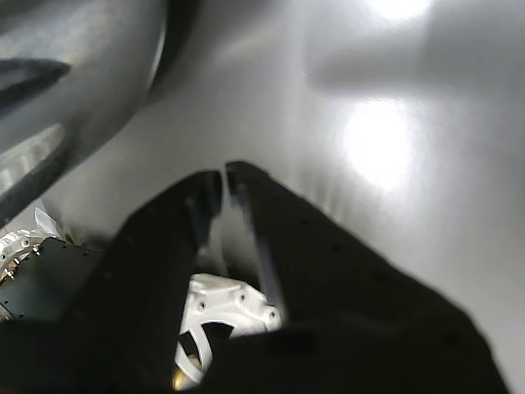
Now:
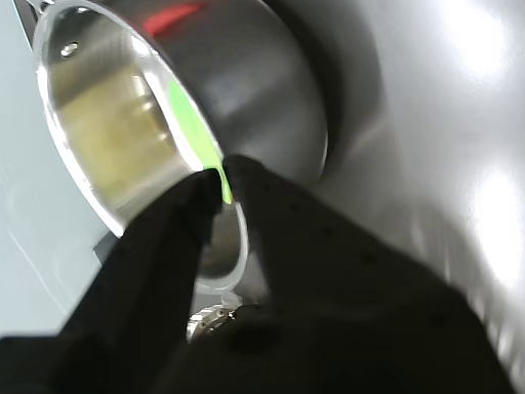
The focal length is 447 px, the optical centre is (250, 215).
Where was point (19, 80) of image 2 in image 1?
out of view
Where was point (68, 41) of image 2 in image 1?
out of view
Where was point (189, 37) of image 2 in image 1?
out of view
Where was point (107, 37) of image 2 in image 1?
out of view
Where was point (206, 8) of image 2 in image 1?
out of view
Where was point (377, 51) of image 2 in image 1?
out of view
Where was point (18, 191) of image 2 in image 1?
out of view
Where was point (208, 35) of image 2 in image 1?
out of view
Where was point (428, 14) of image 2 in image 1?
out of view
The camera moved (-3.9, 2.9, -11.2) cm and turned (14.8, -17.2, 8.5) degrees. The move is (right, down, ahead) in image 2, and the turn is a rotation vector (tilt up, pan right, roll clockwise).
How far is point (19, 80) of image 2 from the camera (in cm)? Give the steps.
Match in image 1: out of view, so can't triangulate
Depth ≈ 49.8 cm
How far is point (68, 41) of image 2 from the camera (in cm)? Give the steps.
Match in image 1: out of view, so can't triangulate
Depth ≈ 27.4 cm
